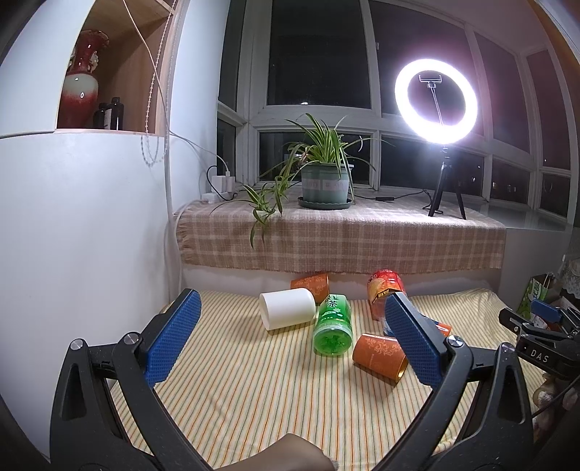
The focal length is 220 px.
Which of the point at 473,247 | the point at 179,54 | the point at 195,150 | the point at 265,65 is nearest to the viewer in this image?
the point at 179,54

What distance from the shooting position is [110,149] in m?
0.280

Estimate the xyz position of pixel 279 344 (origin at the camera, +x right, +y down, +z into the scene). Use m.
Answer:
(-0.020, 0.204, 0.360)

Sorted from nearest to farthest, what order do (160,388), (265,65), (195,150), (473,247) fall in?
(160,388), (473,247), (195,150), (265,65)

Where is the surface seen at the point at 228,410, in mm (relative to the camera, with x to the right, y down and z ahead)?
(-84, 243, 219)

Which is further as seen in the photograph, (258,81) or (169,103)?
(258,81)

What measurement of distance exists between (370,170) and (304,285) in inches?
36.04

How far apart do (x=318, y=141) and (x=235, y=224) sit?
0.298 metres

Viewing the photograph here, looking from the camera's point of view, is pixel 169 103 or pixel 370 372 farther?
pixel 169 103

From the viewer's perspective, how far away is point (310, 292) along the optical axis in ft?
1.382

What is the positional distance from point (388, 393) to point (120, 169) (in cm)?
58.5

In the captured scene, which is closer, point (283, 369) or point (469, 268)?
point (283, 369)

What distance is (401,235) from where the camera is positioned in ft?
1.516

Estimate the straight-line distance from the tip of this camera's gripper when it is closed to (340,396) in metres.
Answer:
0.243

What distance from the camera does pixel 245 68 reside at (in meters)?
0.977

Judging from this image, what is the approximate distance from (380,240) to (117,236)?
1.772 feet

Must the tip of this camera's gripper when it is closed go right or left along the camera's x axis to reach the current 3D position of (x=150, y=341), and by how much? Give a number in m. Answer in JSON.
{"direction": "left", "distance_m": 0.052}

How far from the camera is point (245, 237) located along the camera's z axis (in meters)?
0.494

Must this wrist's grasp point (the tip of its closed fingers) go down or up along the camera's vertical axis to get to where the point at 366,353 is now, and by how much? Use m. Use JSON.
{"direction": "down", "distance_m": 0.149}

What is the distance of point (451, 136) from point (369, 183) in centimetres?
71.8

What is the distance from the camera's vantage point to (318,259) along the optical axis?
1.622 ft

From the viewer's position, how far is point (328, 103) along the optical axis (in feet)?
3.504

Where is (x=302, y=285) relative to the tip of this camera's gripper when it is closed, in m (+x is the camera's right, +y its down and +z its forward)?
(0.025, 0.084, 0.340)

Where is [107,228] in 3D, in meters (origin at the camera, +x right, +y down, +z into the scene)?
(-0.325, -0.004, 0.298)

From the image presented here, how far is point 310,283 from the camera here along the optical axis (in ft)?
1.539

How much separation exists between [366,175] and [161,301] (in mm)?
1134

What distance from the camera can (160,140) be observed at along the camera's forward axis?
427 mm
